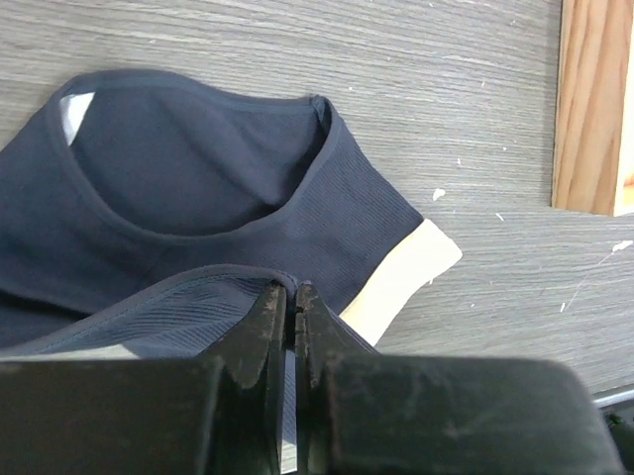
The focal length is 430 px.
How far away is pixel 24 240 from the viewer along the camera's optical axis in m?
0.188

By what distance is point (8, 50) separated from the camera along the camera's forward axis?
177mm

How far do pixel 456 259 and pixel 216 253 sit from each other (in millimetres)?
162

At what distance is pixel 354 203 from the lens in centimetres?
26.6

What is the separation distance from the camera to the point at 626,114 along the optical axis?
0.974 feet

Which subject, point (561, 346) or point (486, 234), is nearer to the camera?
point (486, 234)

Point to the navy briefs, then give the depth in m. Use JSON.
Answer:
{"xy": [202, 178], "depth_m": 0.222}

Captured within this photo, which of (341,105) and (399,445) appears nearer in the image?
(399,445)

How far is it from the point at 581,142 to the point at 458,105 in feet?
0.348

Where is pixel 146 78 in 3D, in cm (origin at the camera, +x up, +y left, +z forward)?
(7.5, 8.1, 19.7)

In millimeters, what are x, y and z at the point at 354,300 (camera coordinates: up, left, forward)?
(-41, -24, 279)

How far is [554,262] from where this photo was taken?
1.215 feet

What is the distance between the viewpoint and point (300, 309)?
11.2cm

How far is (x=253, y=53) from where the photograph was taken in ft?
0.738

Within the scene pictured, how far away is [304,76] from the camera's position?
0.240 meters

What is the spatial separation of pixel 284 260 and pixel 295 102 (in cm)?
9.0

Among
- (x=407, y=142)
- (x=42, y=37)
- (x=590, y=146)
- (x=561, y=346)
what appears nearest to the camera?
(x=42, y=37)

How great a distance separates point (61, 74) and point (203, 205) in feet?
0.288
